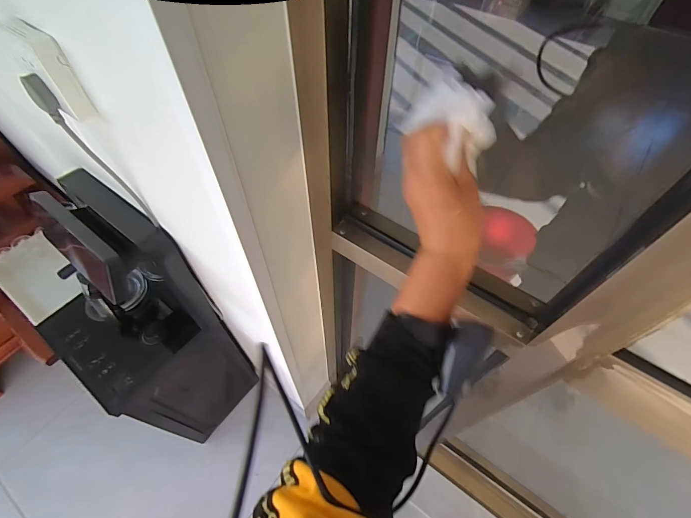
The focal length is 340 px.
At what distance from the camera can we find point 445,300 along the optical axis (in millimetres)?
315

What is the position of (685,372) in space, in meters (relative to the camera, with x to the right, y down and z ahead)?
(1.343, 0.452, 1.368)

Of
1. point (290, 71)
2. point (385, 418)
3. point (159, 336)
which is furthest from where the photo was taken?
point (159, 336)

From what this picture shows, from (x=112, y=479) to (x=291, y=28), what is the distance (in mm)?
1824

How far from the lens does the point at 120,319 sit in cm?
81.3

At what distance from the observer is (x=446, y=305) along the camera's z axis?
315 mm

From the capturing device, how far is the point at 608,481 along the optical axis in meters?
1.120

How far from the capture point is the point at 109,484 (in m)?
1.385

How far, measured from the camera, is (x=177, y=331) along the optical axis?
0.864 m

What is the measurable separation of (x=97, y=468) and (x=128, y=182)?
1429 millimetres

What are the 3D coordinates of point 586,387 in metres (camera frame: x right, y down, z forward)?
(0.858, 0.461, 1.225)

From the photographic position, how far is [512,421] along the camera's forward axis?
4.146ft

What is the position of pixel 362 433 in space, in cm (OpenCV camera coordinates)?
(1.4, 14.7, 28.3)

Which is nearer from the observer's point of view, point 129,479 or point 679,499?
point 679,499

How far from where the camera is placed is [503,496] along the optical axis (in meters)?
1.102

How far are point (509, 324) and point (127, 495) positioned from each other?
1.794 m

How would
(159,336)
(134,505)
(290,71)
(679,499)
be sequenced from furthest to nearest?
(134,505) → (679,499) → (159,336) → (290,71)

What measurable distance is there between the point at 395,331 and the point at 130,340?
2.575 feet

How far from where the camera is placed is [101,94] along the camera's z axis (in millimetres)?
417

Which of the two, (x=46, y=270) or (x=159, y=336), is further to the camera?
(x=46, y=270)

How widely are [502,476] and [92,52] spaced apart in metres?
1.465

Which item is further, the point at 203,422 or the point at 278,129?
the point at 203,422

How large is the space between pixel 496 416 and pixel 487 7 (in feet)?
7.640
